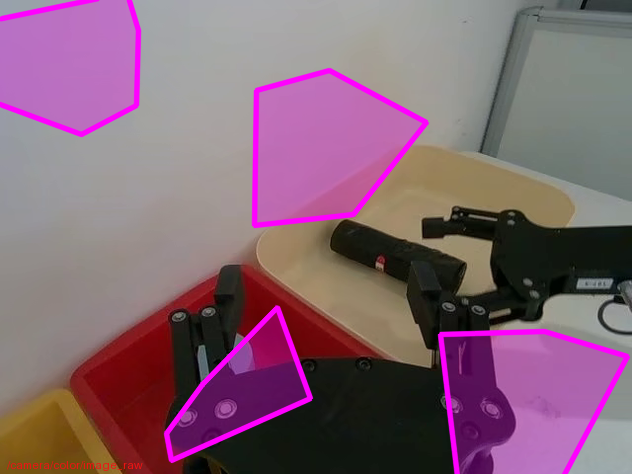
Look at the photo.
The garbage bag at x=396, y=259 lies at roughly 492 mm from the camera.
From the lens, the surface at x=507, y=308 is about 253 mm away.
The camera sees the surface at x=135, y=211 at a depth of 304 mm.
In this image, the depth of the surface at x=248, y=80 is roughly 348 mm.
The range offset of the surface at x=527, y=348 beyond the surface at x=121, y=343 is 115 mm.
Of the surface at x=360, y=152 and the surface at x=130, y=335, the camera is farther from the surface at x=360, y=152.
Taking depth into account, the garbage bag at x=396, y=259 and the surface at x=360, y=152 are 166 mm apart.
